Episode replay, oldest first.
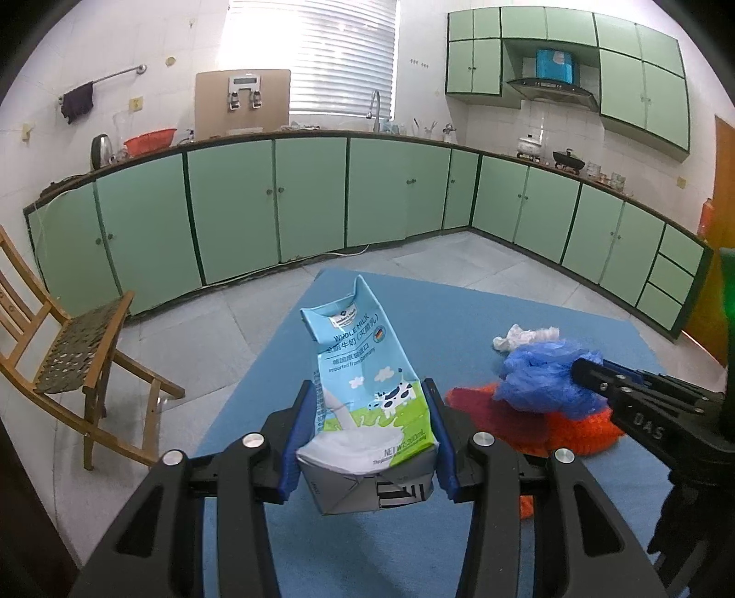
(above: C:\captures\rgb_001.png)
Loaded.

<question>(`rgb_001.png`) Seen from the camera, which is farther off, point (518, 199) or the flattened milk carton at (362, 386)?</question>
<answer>Point (518, 199)</answer>
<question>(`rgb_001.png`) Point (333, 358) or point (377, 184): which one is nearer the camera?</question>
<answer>Point (333, 358)</answer>
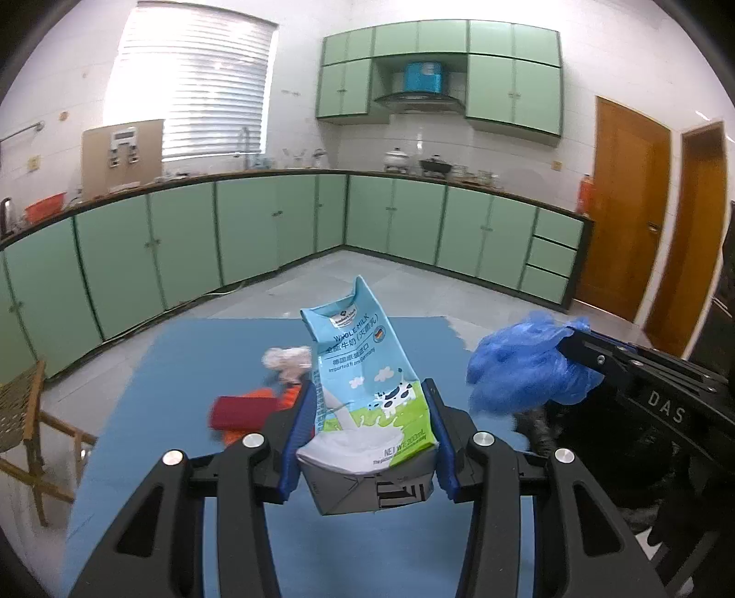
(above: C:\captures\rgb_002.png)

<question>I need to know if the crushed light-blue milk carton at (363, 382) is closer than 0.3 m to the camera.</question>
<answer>Yes</answer>
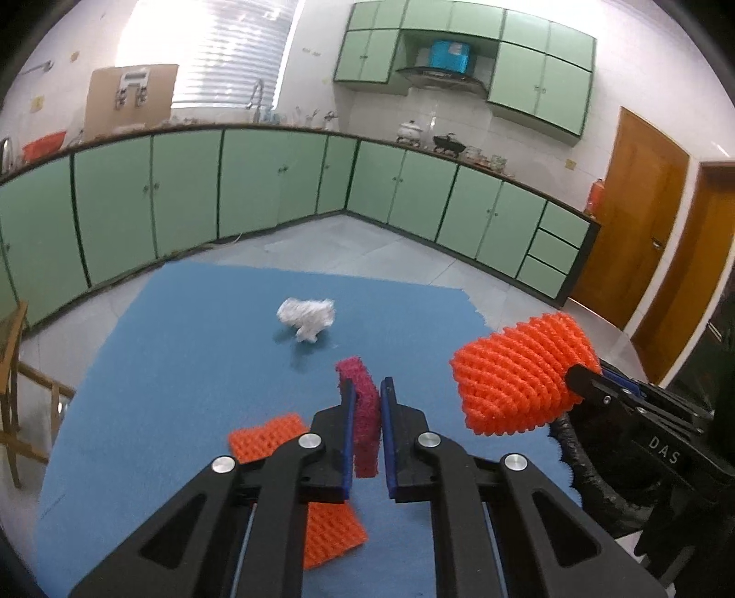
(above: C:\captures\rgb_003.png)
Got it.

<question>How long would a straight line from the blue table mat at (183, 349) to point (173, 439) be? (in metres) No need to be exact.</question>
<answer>0.1 m</answer>
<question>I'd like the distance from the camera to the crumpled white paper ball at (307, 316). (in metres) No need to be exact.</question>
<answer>0.3 m</answer>
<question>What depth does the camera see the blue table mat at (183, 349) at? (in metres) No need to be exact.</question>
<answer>0.3 m</answer>
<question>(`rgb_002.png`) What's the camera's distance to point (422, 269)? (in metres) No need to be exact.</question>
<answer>2.3 m</answer>
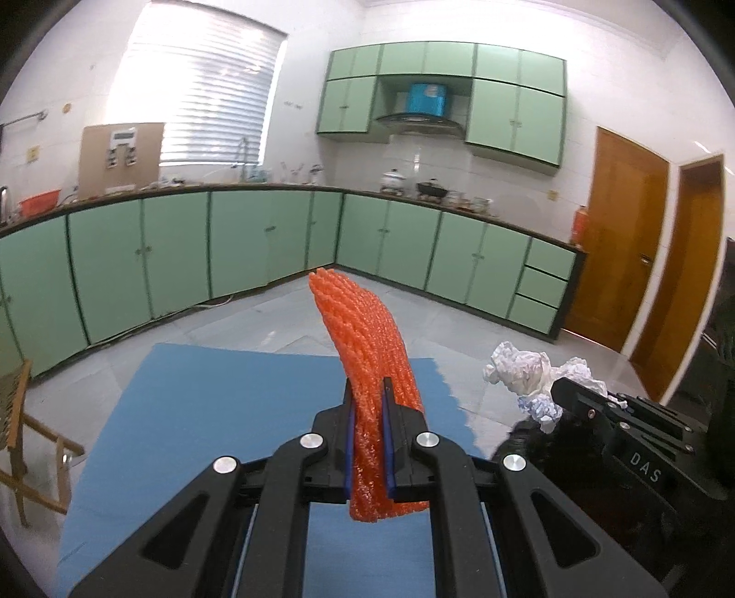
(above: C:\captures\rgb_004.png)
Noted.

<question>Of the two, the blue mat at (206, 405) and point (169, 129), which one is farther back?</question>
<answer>Point (169, 129)</answer>
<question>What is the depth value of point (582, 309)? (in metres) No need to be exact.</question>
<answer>2.0 m</answer>
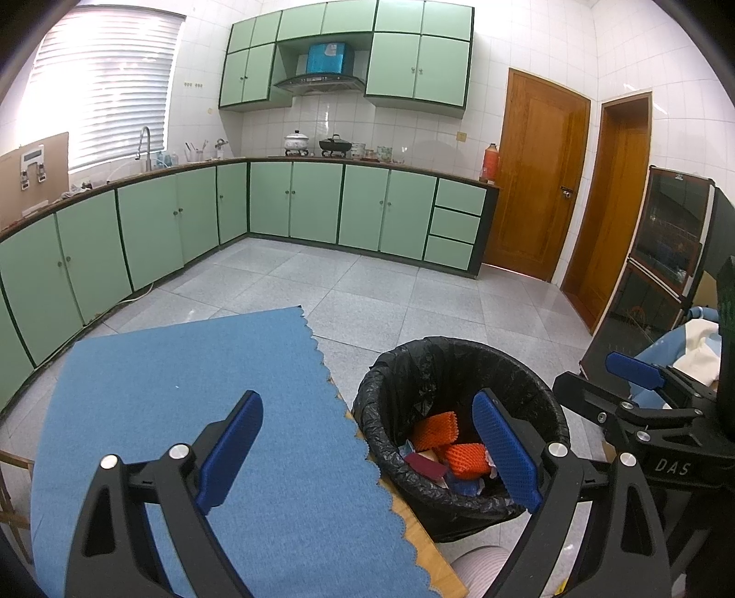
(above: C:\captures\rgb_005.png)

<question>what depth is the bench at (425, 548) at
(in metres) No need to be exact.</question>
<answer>0.2 m</answer>
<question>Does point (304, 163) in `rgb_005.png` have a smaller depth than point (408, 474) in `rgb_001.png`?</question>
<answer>No</answer>
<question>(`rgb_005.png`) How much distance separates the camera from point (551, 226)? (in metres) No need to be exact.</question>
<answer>2.2 m</answer>
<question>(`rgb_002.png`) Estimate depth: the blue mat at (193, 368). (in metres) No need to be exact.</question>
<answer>0.4 m</answer>
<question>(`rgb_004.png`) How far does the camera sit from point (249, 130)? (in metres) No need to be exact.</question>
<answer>1.8 m</answer>
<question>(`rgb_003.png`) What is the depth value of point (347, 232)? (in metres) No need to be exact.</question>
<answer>2.1 m</answer>
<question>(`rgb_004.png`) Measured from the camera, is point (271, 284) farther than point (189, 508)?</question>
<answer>Yes</answer>
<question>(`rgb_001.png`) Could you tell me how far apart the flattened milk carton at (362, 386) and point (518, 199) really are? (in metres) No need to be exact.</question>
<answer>2.3 m</answer>
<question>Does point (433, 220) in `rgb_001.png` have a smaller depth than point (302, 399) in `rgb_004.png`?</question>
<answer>No</answer>
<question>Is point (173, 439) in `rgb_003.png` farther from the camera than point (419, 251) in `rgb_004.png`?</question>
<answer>No</answer>
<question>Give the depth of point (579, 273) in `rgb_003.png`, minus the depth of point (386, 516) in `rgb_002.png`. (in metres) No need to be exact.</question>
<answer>1.4 m</answer>
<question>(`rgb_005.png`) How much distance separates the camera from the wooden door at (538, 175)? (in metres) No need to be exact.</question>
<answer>2.0 m</answer>
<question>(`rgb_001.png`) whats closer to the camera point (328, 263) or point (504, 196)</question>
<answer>Point (328, 263)</answer>
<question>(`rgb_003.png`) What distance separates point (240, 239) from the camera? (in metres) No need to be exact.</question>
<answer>1.7 m</answer>
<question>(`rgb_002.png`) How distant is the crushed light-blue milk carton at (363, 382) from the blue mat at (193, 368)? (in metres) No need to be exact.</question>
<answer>0.4 m</answer>
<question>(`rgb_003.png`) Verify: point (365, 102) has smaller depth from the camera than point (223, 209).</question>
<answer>No</answer>
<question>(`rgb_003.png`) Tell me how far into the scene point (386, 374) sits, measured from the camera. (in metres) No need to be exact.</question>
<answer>0.3 m</answer>
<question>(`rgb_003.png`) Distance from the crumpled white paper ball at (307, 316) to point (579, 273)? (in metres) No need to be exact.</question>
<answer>2.1 m</answer>
